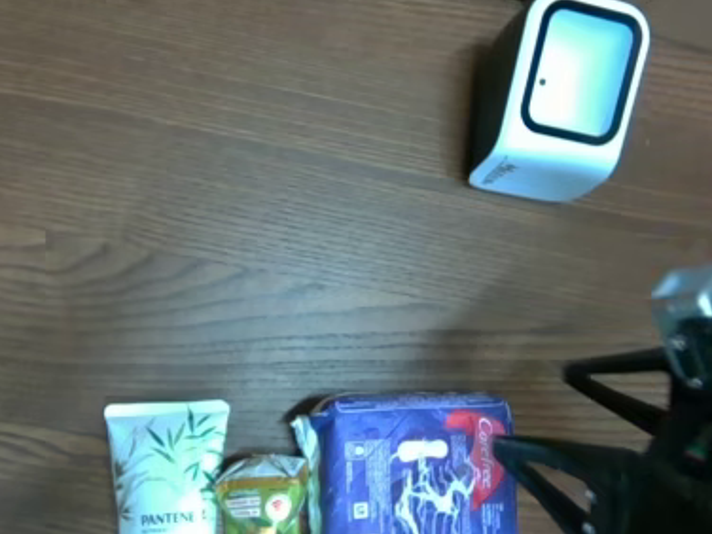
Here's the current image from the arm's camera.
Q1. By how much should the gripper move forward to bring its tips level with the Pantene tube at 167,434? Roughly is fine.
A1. 23 cm.

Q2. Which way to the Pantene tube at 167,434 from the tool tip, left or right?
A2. Left.

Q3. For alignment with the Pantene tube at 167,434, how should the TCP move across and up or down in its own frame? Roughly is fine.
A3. Left 8 cm, down 18 cm.

